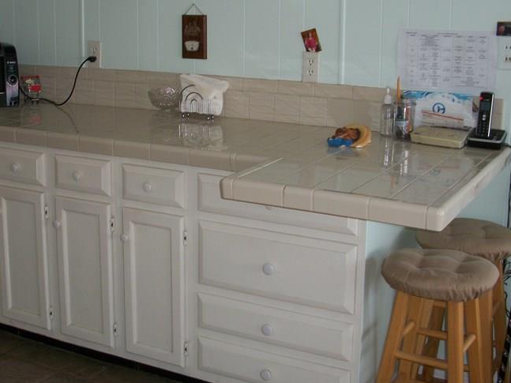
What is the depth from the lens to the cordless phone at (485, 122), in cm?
277.8
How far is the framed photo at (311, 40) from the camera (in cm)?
318.4
